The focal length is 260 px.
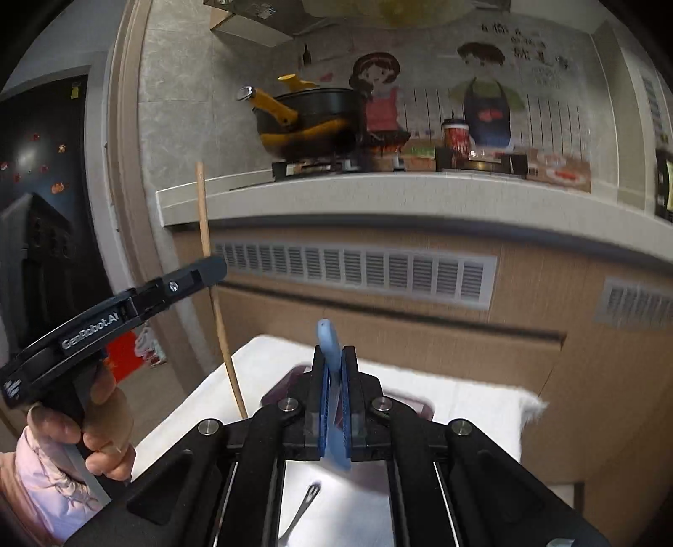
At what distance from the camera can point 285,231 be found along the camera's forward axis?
0.446 m

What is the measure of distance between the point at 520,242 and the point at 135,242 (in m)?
0.826

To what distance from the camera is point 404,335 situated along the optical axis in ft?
1.378

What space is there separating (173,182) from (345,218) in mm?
585

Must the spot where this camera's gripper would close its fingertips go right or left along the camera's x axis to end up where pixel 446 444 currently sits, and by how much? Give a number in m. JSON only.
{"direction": "right", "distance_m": 0.034}

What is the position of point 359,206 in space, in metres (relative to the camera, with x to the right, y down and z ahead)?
(0.033, -0.108, 0.339)

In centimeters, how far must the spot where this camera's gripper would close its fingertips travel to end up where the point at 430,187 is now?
24.9

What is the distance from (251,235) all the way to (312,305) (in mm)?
184

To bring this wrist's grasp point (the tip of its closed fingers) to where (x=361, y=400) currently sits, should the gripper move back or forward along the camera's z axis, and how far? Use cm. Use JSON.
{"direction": "back", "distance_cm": 4.0}

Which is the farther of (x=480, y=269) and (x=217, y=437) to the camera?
(x=480, y=269)

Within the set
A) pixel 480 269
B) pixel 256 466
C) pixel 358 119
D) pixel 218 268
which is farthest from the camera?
pixel 358 119

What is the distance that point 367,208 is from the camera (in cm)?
33.5

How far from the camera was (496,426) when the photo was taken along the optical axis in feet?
0.959

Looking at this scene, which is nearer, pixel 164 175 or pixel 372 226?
pixel 372 226

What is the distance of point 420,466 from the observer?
2.15 inches

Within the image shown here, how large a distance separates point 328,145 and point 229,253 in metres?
0.348

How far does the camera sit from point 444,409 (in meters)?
0.347

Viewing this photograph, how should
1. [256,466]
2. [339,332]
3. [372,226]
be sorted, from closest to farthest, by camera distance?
1. [256,466]
2. [372,226]
3. [339,332]

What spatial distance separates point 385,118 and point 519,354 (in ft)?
2.717

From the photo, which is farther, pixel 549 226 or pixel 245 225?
pixel 245 225

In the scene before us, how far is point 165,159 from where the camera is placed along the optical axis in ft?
1.869

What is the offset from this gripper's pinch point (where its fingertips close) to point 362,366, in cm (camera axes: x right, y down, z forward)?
(5.1, 11.5, 34.0)

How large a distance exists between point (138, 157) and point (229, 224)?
0.382 m

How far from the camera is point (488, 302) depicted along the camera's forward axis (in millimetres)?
328

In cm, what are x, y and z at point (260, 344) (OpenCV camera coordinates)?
(-16.4, 13.0, 54.7)

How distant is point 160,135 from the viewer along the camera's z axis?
527 mm

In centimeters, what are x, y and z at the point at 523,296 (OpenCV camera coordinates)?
(26.8, 1.5, 29.7)
